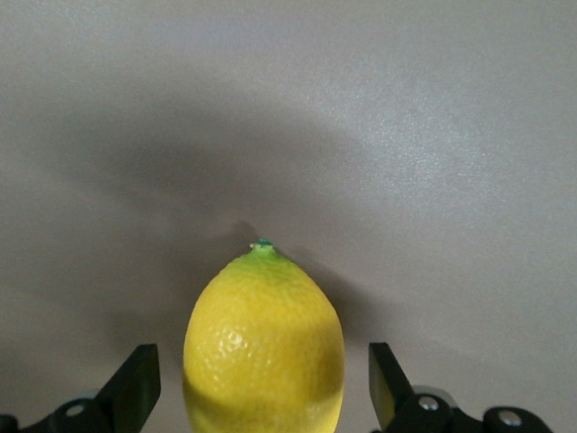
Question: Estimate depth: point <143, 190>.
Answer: 16.4 centimeters.

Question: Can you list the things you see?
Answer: I see a lemon, a plain grey surface and the two black fingers of my gripper.

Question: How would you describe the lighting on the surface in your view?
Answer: The lighting is dim and uneven, with soft shadows and a faint bright patch on the right.

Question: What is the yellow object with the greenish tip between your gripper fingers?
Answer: It is a lemon.

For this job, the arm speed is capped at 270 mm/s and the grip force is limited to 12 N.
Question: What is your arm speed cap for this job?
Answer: 270 mm/s

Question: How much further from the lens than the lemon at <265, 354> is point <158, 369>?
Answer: 3.0 centimeters.

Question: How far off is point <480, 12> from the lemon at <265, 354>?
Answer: 14.8 centimeters.

